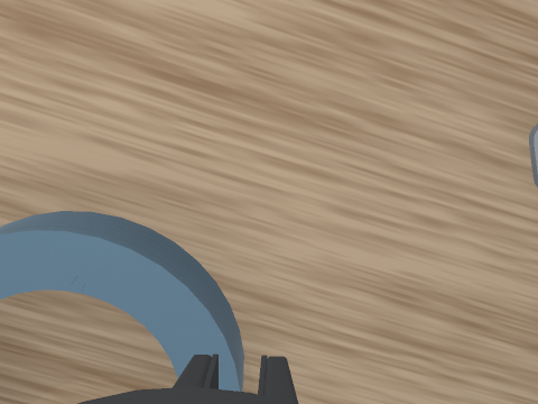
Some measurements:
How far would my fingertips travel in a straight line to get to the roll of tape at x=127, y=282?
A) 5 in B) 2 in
B
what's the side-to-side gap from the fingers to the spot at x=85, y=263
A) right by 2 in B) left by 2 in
B
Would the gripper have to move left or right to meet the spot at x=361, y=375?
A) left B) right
B
